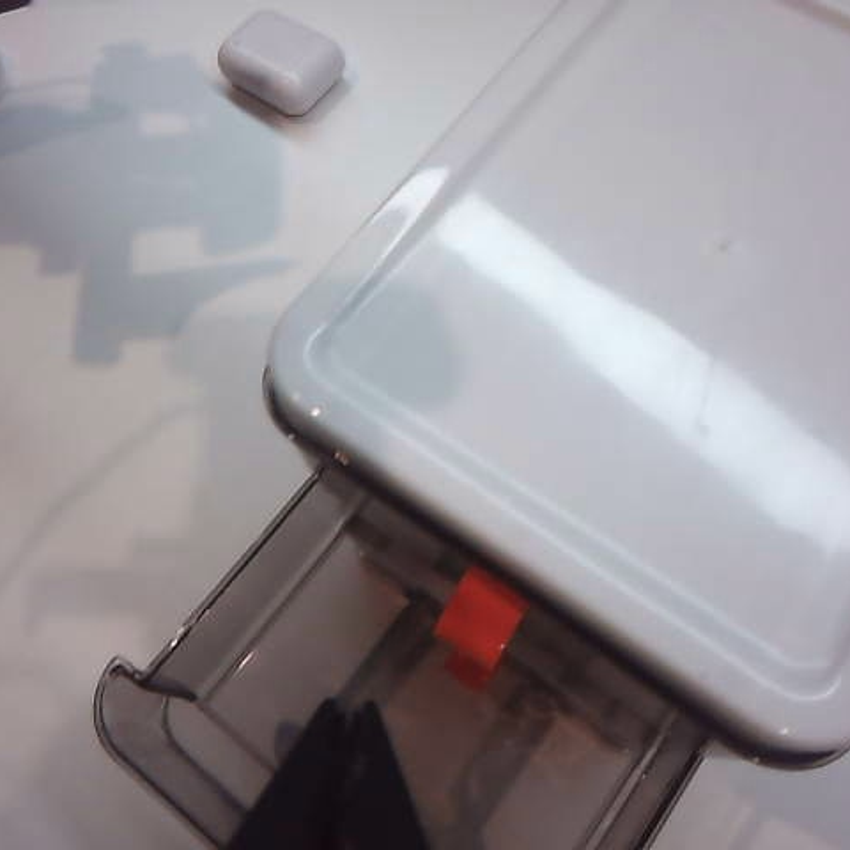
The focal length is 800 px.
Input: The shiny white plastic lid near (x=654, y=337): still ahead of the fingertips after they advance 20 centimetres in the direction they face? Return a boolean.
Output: false
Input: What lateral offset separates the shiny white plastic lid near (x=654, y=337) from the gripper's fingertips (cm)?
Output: Roughly 5.5 centimetres right for the shiny white plastic lid near (x=654, y=337).
